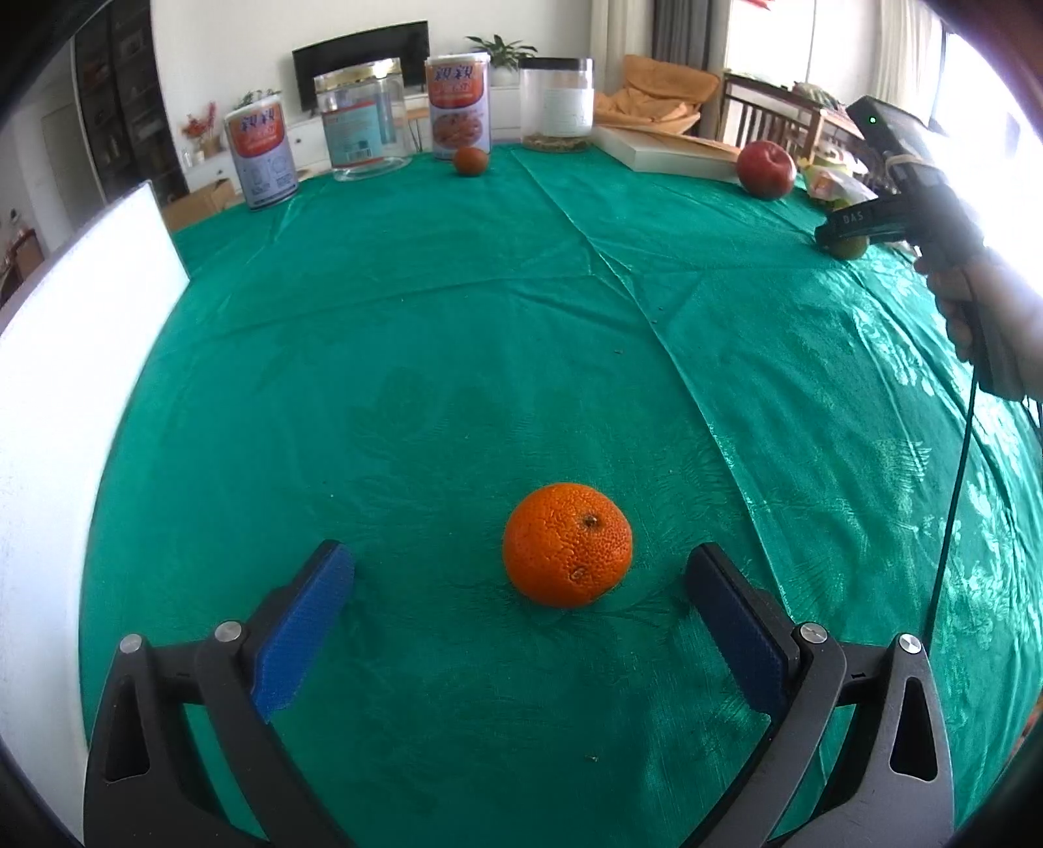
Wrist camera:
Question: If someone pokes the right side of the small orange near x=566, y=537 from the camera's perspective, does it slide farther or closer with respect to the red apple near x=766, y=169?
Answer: farther

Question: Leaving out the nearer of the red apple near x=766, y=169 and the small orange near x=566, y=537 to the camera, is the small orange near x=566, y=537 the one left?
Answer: no

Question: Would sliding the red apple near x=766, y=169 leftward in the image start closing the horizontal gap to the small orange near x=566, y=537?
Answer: yes

